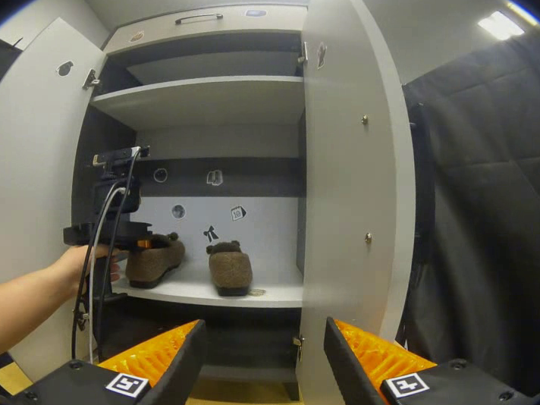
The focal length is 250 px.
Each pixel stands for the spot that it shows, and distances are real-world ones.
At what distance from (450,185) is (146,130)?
116.7 cm

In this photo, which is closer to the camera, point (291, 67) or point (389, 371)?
point (389, 371)

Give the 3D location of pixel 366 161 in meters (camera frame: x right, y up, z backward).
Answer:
(0.072, 0.036, -0.170)

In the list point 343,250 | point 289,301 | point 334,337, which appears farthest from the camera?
point 289,301

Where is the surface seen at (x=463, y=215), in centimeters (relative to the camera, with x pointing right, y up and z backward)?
(77.0, -3.9, -73.3)

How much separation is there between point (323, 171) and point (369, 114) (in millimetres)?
140

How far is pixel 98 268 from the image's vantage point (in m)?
0.274

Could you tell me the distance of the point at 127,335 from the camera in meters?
0.433

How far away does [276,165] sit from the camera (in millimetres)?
673

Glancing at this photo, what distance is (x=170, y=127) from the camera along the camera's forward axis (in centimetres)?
66.4

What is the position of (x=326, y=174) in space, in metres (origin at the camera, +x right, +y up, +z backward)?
(0.067, 0.038, -0.282)

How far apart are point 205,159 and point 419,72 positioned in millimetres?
1254

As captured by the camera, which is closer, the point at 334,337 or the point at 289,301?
the point at 334,337

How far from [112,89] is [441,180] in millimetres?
1240

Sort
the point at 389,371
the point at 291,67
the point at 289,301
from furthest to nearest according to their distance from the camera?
the point at 291,67, the point at 289,301, the point at 389,371

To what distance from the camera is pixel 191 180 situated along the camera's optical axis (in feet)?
2.184

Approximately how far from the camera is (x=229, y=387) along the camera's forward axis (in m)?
0.403

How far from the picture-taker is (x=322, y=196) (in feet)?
0.966

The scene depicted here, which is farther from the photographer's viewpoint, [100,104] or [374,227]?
[100,104]

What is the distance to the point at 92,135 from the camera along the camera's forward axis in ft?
1.428

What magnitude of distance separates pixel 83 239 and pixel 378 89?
0.405 metres

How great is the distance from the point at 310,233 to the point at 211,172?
0.415 m

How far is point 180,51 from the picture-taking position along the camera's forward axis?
0.475 meters
